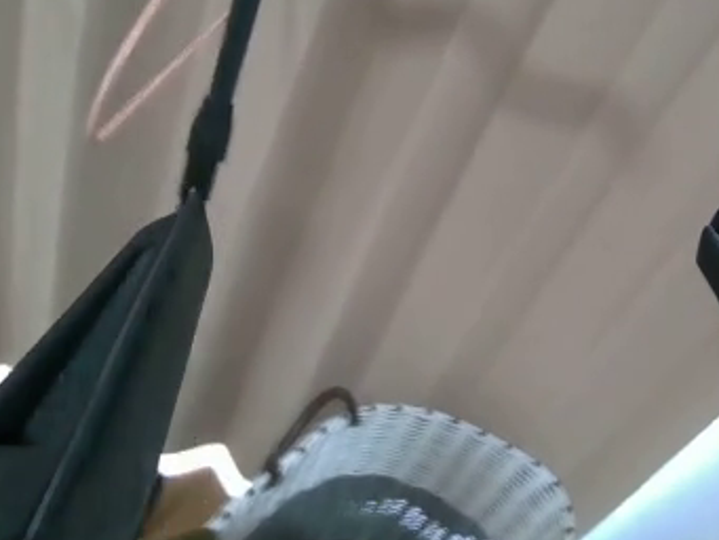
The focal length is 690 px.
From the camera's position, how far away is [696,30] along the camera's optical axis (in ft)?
2.140

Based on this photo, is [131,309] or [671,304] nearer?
[131,309]

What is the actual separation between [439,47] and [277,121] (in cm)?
19.4

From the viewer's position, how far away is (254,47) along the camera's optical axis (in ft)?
2.330

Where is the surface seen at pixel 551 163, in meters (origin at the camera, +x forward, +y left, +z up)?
(0.768, -0.221, 0.121)

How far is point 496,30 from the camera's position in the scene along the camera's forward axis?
680 millimetres

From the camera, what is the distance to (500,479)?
2.967 ft

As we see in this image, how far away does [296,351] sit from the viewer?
3.270 feet

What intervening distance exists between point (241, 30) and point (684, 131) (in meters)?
0.490

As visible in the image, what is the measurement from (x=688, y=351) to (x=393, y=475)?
1.464 feet

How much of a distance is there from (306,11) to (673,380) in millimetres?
722

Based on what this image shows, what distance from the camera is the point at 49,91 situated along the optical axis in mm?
772

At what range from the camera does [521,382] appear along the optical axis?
100.3cm

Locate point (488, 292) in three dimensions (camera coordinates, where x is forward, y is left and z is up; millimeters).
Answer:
(897, -172, -30)

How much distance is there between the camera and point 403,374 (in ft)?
3.333

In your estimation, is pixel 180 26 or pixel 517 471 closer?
pixel 180 26

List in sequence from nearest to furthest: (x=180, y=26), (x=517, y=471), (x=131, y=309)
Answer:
(x=131, y=309) < (x=180, y=26) < (x=517, y=471)

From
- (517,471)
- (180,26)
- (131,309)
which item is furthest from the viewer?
(517,471)

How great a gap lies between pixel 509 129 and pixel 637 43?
0.157m

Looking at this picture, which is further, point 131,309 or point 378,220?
point 378,220

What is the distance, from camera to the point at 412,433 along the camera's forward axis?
2.887ft

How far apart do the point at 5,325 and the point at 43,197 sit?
0.864 feet

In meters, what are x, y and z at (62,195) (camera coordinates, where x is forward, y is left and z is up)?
(0.864, 0.359, 0.091)
